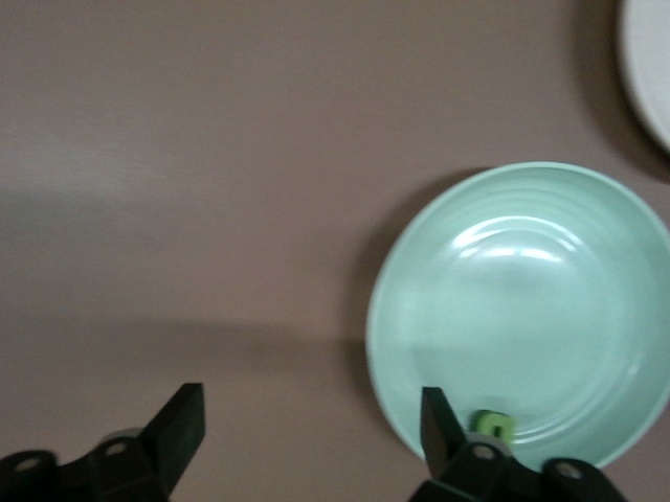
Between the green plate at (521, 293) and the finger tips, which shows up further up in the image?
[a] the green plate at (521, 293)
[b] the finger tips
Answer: [a]
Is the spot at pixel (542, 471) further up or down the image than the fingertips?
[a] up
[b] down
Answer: [b]
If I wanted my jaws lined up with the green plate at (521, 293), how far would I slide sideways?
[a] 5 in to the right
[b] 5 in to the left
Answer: [a]
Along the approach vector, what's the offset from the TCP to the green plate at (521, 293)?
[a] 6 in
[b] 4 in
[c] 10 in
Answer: [b]
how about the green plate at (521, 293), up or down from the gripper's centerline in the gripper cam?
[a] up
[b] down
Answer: [a]
